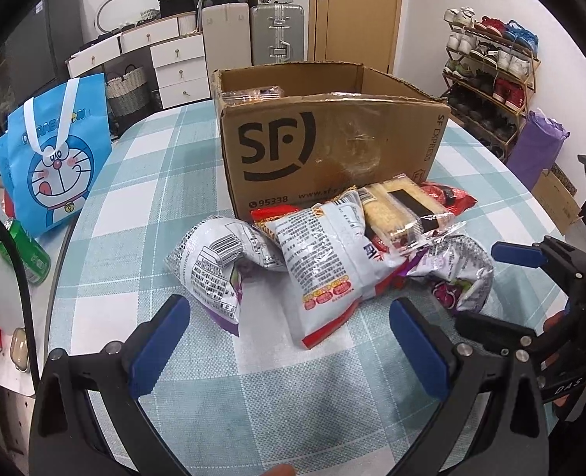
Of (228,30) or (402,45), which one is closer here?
(228,30)

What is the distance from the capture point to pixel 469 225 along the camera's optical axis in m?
0.269

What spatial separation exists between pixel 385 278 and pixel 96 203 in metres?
0.407

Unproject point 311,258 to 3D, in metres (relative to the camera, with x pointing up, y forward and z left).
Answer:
(-0.015, 0.177, -0.014)

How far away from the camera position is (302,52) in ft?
4.876

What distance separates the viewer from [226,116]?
0.161 meters

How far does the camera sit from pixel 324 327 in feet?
0.577

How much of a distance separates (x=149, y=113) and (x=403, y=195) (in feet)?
7.603

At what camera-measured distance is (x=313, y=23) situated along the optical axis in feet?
6.046

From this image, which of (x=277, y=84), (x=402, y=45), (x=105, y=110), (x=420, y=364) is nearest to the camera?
(x=420, y=364)

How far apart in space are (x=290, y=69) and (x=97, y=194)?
1.217 feet

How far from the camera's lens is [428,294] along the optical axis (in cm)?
20.9

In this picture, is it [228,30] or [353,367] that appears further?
[228,30]

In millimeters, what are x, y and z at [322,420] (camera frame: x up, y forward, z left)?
(-141, 144, -23)

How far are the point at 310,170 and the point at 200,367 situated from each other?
205mm

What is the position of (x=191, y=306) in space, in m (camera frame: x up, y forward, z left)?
(-0.064, 0.201, 0.093)

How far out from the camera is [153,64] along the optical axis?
1.281 meters

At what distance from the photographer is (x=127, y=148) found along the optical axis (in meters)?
0.386

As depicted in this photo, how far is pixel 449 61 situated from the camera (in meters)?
1.354

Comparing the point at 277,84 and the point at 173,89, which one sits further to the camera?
the point at 173,89

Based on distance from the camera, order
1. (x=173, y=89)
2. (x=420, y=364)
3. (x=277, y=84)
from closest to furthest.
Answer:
(x=420, y=364) < (x=277, y=84) < (x=173, y=89)

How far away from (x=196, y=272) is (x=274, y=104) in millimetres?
141

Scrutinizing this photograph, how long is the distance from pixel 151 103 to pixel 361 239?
2.353 meters
